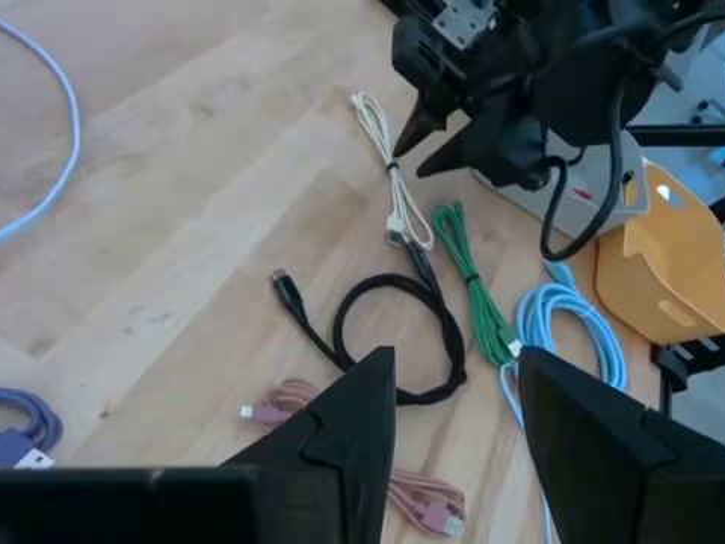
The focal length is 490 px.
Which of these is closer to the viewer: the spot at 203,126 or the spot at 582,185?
the spot at 203,126
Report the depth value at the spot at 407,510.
31.9 cm
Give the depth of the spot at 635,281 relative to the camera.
48.1 cm
